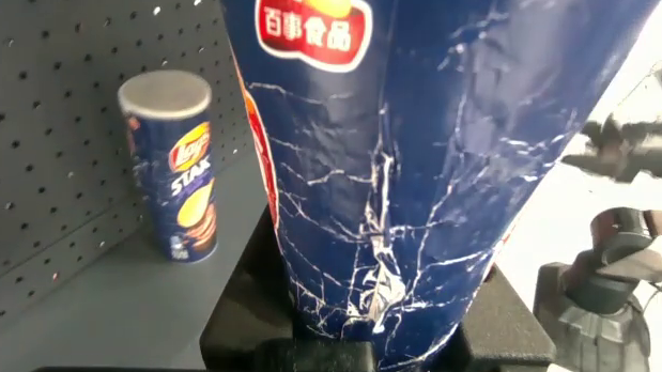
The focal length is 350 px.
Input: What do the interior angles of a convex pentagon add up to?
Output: The interior angles of a convex pentagon add up to 540 degrees.
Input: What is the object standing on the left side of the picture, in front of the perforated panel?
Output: A can of potato chips
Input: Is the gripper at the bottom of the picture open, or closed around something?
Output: Closed around something
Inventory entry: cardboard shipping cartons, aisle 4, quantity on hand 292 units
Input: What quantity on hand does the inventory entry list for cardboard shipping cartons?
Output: 292 units
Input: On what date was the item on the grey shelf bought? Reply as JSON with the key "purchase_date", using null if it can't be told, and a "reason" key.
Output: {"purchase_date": null, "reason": "The photo can't show when the item was bought."}
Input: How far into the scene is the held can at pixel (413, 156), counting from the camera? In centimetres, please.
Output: roughly 4.6 centimetres
